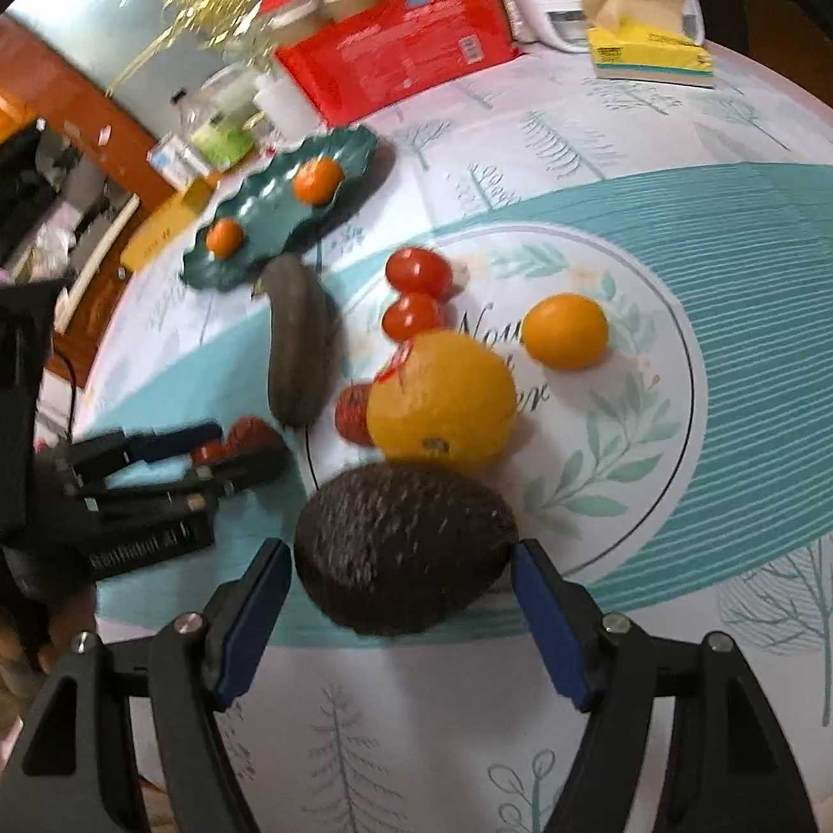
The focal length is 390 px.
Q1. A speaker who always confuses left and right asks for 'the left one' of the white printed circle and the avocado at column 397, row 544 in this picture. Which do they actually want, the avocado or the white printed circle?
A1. the white printed circle

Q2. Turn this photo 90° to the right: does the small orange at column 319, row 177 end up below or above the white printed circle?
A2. above

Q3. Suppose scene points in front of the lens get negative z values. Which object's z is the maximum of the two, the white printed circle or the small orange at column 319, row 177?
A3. the white printed circle

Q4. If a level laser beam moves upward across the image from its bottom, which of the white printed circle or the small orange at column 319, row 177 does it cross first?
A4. the white printed circle

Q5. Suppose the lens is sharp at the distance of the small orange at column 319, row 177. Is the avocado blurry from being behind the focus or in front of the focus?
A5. in front of the focus

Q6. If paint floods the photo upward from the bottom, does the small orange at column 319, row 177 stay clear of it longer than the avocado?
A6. yes

